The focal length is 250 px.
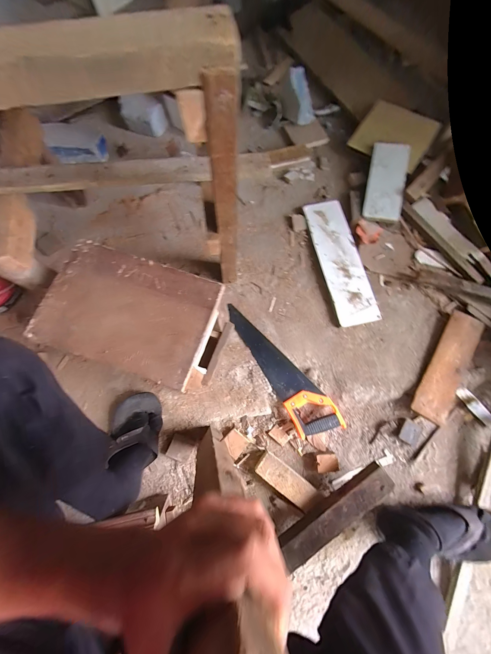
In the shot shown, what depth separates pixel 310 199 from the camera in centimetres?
84.9

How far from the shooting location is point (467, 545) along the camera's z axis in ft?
1.773

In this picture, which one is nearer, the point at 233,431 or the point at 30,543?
the point at 30,543

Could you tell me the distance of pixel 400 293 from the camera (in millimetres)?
738

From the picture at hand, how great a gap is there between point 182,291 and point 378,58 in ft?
4.045

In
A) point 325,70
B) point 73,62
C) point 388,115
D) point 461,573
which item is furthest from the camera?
point 325,70

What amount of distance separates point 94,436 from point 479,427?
3.089 feet

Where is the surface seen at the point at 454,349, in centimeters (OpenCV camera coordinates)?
(56.5, 6.3, 67.3)

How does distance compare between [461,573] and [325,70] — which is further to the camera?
[325,70]

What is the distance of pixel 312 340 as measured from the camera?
2.287 feet

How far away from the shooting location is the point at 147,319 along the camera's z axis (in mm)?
479

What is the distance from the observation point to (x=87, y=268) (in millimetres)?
507

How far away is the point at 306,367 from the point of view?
67.8 centimetres

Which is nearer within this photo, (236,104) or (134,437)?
(236,104)

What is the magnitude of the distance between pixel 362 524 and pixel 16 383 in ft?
2.537

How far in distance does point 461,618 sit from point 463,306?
747mm

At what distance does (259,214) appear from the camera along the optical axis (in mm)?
810

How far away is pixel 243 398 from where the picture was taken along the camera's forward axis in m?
0.653

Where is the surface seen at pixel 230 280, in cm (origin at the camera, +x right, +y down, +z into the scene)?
(-4.2, -13.2, 71.4)

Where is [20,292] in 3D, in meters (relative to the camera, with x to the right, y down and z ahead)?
(-0.611, -0.092, 0.679)

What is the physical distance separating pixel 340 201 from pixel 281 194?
19.4 cm

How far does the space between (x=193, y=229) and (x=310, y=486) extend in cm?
78.4

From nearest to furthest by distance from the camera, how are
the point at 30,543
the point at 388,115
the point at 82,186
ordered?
the point at 30,543 < the point at 82,186 < the point at 388,115
